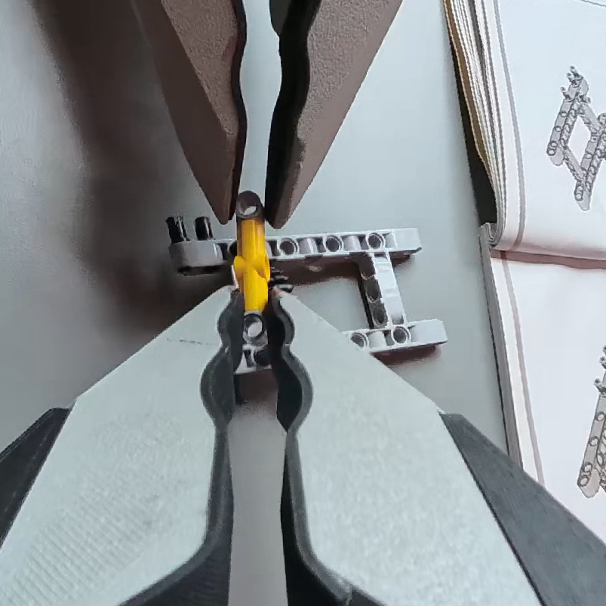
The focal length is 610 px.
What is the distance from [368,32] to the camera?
14.3 cm

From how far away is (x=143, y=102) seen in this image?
0.20 metres

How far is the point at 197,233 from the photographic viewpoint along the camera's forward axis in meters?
0.18

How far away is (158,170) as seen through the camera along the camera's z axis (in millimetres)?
195

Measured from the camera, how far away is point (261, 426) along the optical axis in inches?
7.09

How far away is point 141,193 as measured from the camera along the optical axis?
7.52 inches

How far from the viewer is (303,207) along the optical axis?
0.681 feet
